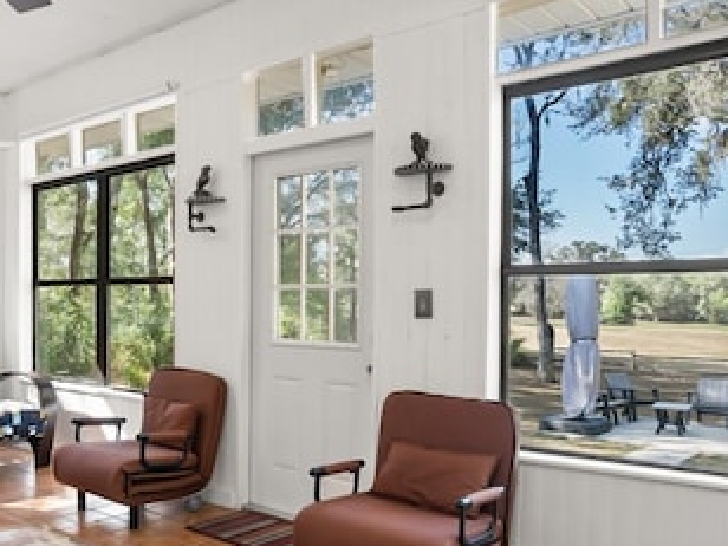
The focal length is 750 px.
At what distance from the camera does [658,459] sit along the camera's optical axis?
3.27 m

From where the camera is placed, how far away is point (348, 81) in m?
4.13

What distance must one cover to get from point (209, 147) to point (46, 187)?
2163 mm

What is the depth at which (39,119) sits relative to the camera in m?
5.67

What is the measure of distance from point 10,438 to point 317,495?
259 cm

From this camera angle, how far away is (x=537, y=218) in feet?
11.8

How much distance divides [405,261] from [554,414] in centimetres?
96

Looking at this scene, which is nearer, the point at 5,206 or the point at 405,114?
the point at 405,114

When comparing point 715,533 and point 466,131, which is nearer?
point 715,533

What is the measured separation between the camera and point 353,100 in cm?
409

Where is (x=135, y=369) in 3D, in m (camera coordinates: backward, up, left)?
(-5.23, -0.70, 1.65)

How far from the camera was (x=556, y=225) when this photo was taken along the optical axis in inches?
140

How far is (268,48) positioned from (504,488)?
2650 mm

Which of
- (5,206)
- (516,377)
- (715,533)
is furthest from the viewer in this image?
(5,206)

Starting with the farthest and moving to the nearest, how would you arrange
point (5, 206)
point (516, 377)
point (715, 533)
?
1. point (5, 206)
2. point (516, 377)
3. point (715, 533)

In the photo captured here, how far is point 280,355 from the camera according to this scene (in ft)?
14.1

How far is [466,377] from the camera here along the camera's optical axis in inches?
141

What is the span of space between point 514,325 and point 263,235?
1.56 m

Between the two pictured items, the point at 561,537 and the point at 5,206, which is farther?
the point at 5,206

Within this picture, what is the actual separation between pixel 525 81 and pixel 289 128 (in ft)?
4.42

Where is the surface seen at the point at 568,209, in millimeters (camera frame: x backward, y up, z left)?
(-3535, 273, -857)

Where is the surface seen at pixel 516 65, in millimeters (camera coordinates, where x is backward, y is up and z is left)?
(-3567, 917, -643)

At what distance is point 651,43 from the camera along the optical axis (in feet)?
10.7
